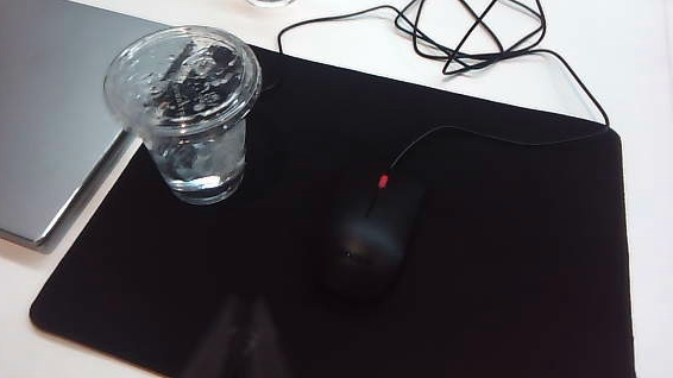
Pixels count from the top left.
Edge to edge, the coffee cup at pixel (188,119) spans 8.8 cm.
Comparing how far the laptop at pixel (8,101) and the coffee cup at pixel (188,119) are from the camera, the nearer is the coffee cup.
